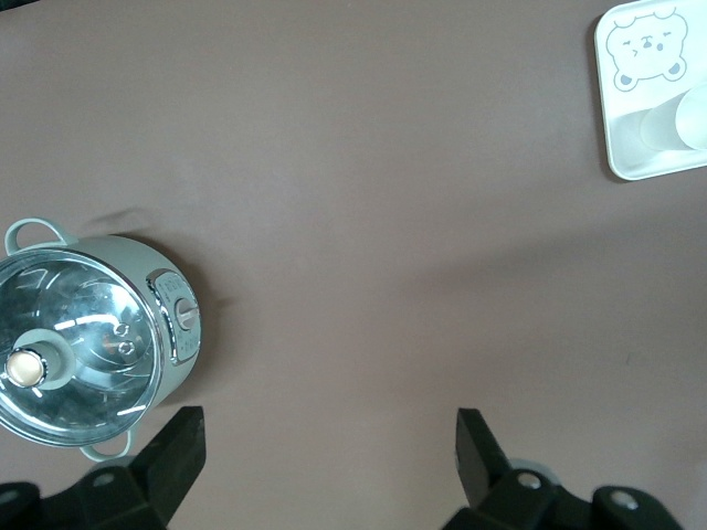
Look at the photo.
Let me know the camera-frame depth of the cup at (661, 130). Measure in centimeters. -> about 53.2 centimeters
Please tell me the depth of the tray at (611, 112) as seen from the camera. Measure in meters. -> about 0.564 meters
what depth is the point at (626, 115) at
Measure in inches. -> about 22.2 inches
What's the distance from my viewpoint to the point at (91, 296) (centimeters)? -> about 54.5 centimeters
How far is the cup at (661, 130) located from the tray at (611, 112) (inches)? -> about 2.5 inches
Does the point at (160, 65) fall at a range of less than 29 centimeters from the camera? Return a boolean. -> false
